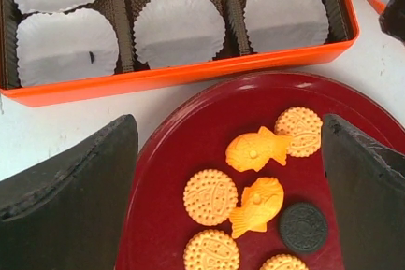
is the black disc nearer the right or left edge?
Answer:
right
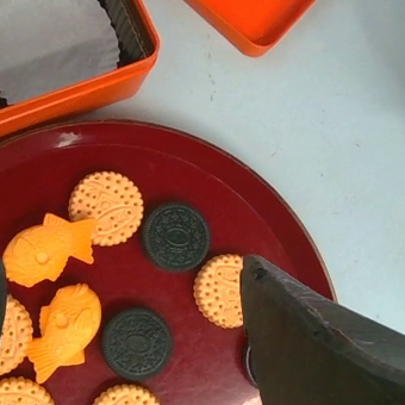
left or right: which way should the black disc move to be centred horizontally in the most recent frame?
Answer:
right
